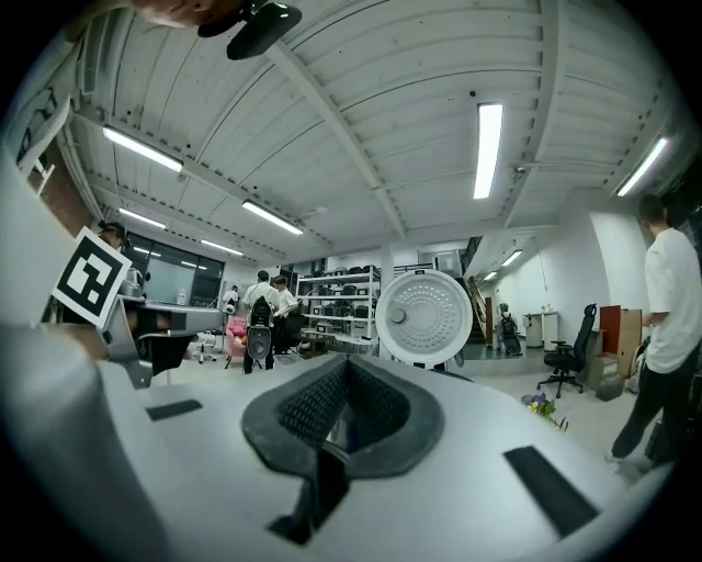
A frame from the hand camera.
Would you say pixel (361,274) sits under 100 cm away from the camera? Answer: no
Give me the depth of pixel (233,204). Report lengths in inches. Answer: It's roughly 102 in from the lens.
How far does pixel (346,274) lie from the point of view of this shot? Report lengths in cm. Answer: Estimated at 348 cm.
